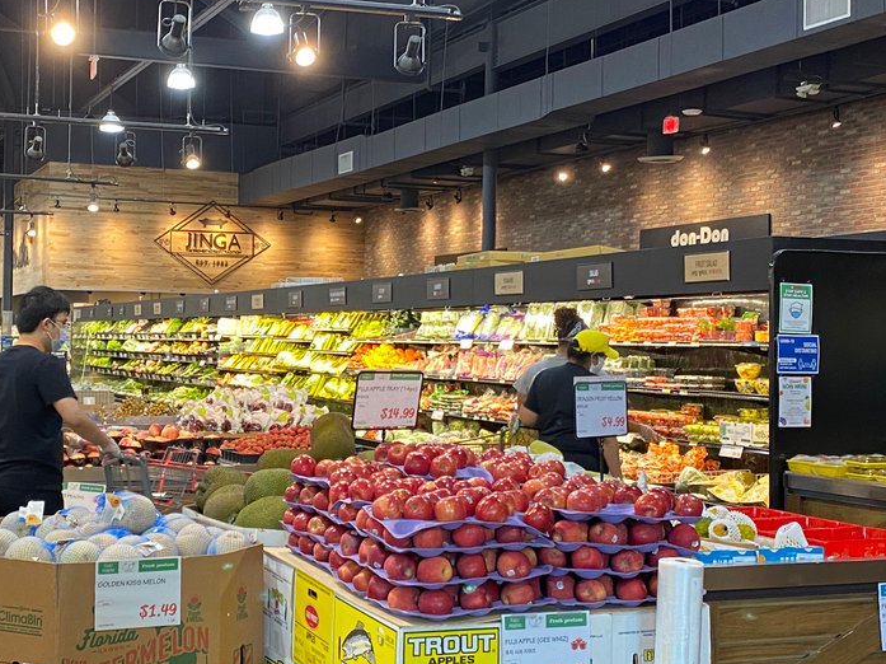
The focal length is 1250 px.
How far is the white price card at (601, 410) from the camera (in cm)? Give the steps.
Endpoints: (599, 376), (599, 437)
Actual size: about 27.4 cm
Size in the image = 437 - 376 = 61 px
Distance = focal length * actual size / size in the image = 1250 * 27.4 / 61 = 561.5 cm
